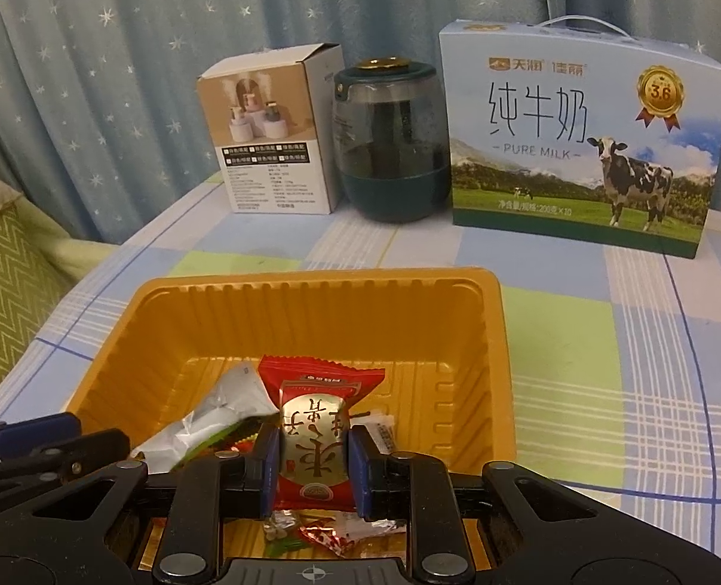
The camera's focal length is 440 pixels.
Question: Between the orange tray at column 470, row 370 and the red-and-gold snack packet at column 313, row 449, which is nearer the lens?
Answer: The red-and-gold snack packet

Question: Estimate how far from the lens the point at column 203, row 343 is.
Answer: About 35 cm

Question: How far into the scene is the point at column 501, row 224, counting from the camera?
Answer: About 44 cm

